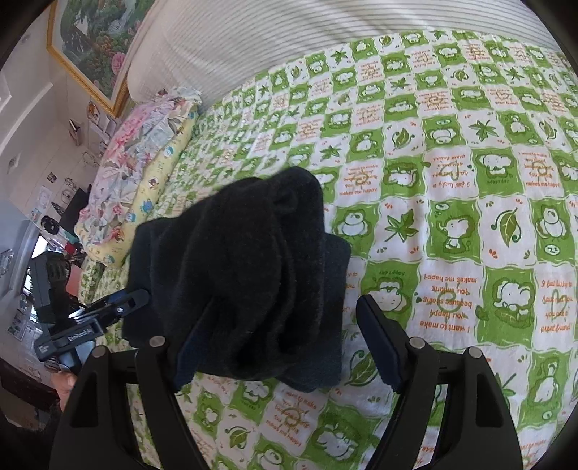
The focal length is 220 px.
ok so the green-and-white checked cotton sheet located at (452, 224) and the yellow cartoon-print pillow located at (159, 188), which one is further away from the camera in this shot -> the yellow cartoon-print pillow
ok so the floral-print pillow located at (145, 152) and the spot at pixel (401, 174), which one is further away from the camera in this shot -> the floral-print pillow located at (145, 152)
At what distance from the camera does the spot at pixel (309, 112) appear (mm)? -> 283 mm
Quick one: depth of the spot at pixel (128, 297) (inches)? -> 6.7 in
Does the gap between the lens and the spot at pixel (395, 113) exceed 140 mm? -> yes
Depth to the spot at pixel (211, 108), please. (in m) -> 0.493 m
